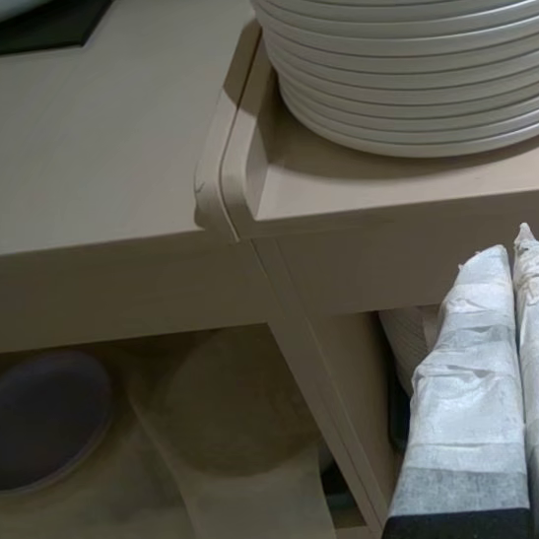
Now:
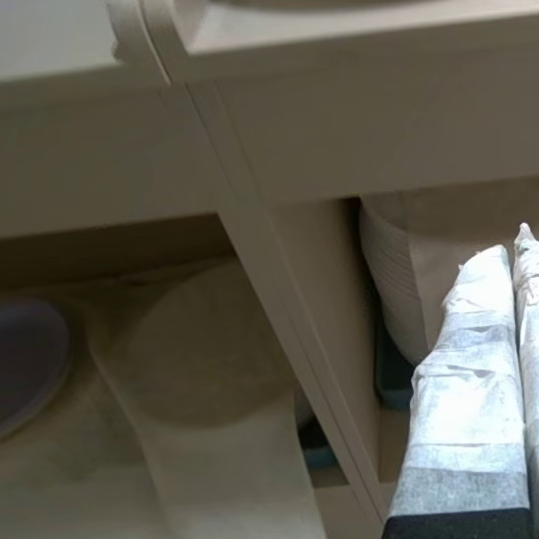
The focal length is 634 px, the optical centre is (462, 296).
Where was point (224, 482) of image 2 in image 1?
[255, 524]
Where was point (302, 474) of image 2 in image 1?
[324, 516]
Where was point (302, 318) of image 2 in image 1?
[333, 398]
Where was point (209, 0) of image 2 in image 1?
[267, 164]
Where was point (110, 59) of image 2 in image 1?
[193, 226]
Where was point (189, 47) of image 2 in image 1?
[256, 216]
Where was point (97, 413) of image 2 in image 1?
[138, 460]
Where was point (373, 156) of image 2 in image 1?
[401, 284]
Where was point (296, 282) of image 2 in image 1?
[330, 370]
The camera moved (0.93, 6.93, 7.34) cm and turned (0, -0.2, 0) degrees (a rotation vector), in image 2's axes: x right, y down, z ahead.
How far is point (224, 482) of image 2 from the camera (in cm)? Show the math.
Same point in image 1: (255, 524)
Lens distortion: small
With the camera's turn undone = (255, 524) rotated by (0, 0.2, 0) degrees = (257, 524)
Disparity in y = 524 - 482 = 42 px
Pixels from centre = 524 - 296 = 228 px
Depth = (focal length × move down - pixels from centre × move ahead) / disparity = (634 × 6.93 - 228 × 7.34) / 42 = (4393.62 - 1673.52) / 42 = 2720.1 / 42 = 64.8 cm
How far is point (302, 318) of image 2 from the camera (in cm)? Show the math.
Same point in image 1: (333, 398)
Lens distortion: small
With the camera's turn undone = (333, 398) rotated by (0, 0.2, 0) degrees = (335, 398)
Disparity in y = 398 - 318 = 80 px
Pixels from centre = 398 - 296 = 102 px
Depth = (focal length × move down - pixels from centre × move ahead) / disparity = (634 × 6.93 - 102 × 7.34) / 80 = (4393.62 - 748.68) / 80 = 3644.94 / 80 = 45.6 cm
